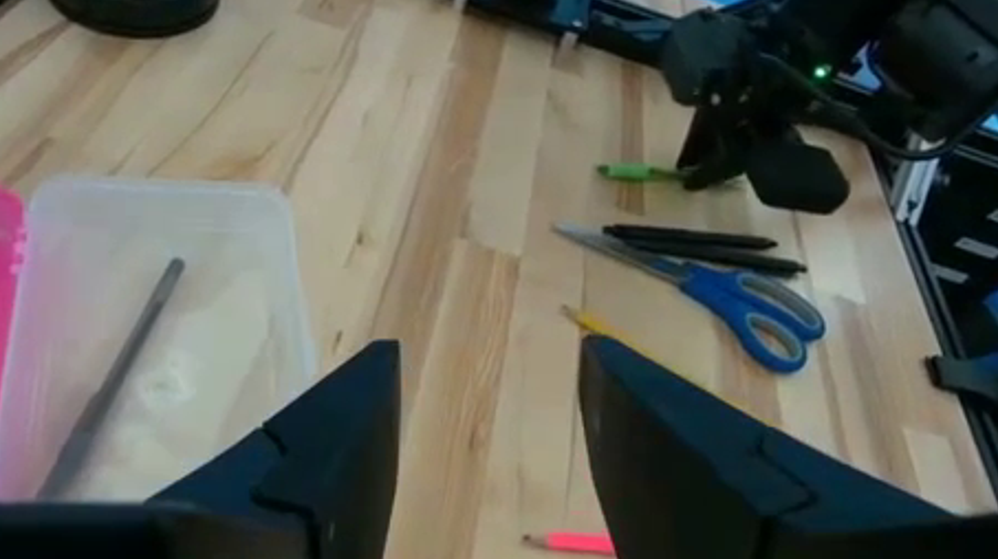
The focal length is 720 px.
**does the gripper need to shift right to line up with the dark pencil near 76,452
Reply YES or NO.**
NO

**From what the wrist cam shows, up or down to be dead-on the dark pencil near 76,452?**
down

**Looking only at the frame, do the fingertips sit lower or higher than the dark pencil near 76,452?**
higher

